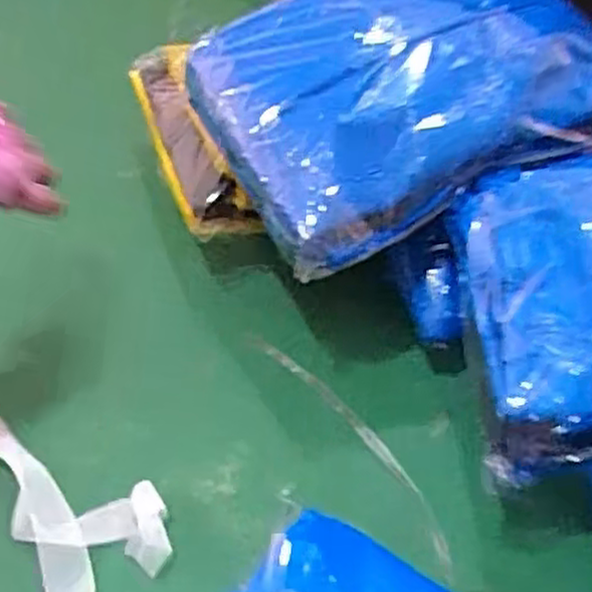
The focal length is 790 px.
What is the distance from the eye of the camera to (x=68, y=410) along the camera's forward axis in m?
0.611

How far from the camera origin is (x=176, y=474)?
562mm

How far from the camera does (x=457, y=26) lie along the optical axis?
0.622 m

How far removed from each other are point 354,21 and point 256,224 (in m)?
0.183

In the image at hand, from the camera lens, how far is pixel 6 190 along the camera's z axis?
21.64 inches

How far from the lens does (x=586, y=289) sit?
1.614ft

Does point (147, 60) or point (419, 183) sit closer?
point (419, 183)

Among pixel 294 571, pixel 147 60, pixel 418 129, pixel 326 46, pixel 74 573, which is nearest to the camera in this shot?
pixel 294 571

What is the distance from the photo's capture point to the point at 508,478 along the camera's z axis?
0.475 metres

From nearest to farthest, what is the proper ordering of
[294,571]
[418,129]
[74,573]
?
[294,571] → [74,573] → [418,129]

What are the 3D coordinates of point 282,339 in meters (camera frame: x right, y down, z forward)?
(-0.011, 0.037, 0.672)

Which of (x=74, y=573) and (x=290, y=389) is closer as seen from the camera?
(x=74, y=573)

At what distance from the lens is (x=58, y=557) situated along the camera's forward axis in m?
0.518

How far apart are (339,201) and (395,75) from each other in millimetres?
104

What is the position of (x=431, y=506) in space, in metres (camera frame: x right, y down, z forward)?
(0.095, 0.147, 0.540)

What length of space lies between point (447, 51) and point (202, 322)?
28.7cm

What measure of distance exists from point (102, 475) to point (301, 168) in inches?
10.46

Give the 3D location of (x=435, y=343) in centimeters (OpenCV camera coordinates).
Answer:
(11.1, 3.8, 62.5)

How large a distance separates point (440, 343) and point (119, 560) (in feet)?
0.949

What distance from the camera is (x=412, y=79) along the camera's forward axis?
1.935ft

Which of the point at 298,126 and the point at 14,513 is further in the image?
the point at 298,126

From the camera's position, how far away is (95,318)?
654 mm

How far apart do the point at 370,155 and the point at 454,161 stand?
0.064m
